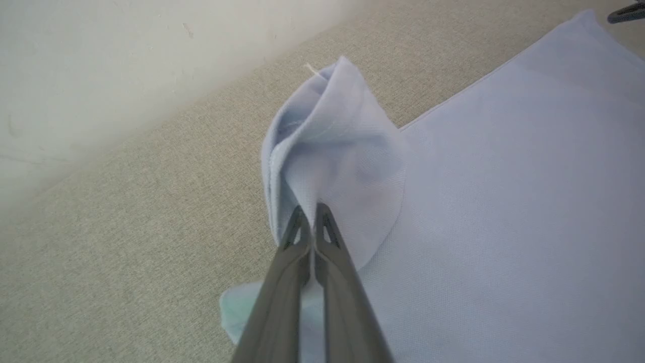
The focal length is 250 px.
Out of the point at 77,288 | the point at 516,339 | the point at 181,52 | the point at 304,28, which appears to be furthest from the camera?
the point at 304,28

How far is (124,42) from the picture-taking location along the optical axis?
267 millimetres

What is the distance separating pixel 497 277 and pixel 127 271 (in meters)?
0.252

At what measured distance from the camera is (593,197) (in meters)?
0.177

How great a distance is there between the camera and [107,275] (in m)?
0.173

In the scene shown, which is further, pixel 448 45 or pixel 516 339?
pixel 448 45

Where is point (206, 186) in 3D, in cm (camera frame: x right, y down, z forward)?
(-9.4, 1.0, 20.3)

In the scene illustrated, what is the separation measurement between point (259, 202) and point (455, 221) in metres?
0.143

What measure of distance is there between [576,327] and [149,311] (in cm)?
27.0

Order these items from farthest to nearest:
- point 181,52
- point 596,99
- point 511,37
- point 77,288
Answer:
point 181,52, point 511,37, point 596,99, point 77,288

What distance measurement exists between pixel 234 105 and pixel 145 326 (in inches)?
7.82

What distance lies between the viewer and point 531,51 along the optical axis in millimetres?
253

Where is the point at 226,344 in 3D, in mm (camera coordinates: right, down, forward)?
(-56, 101, 145)

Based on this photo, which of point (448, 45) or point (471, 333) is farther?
point (448, 45)

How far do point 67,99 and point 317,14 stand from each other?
1.152 feet

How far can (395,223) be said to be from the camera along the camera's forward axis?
0.566 ft

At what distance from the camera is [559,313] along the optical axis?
0.145 m

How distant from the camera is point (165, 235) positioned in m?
0.184

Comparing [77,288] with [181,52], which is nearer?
[77,288]

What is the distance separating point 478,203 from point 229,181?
19.2cm

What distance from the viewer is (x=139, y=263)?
175mm

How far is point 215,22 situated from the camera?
12.20 inches

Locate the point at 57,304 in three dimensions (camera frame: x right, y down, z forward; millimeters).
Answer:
(-187, 93, 165)
